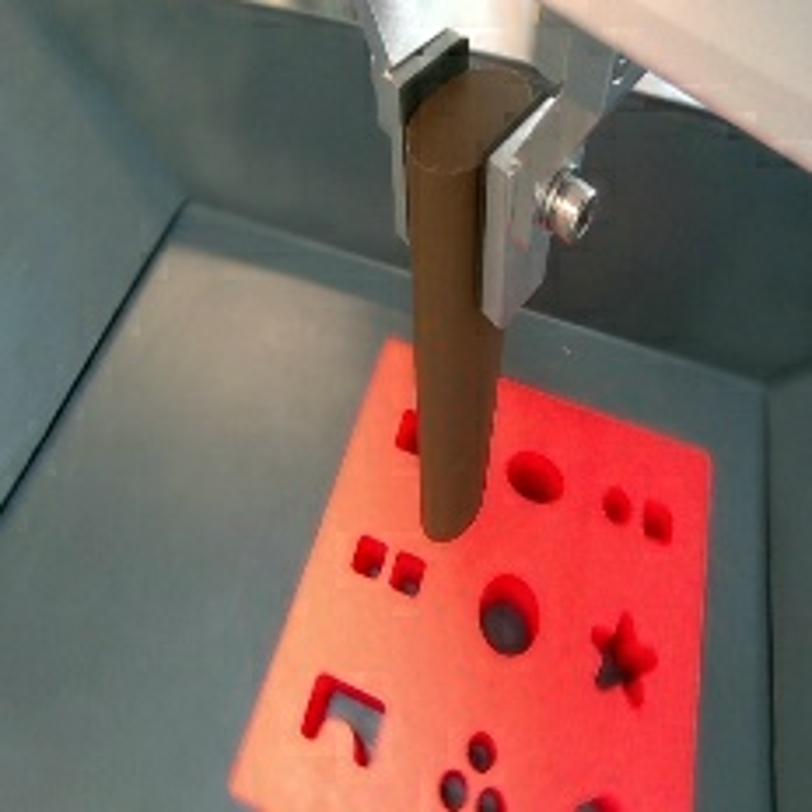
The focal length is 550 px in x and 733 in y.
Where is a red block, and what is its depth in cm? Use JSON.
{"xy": [544, 659], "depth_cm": 30.8}
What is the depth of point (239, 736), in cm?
33.7
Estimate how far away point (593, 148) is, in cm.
38.5
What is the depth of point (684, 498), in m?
0.35
